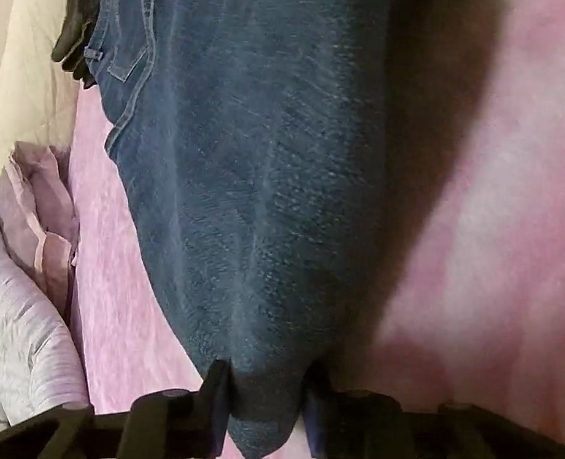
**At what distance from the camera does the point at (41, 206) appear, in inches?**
40.5 in

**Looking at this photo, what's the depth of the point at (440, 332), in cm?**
12.0 cm

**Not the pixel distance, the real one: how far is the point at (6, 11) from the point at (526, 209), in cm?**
146.6 cm

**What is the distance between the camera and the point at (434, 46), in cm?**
12.3 cm

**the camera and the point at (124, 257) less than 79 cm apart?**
Yes

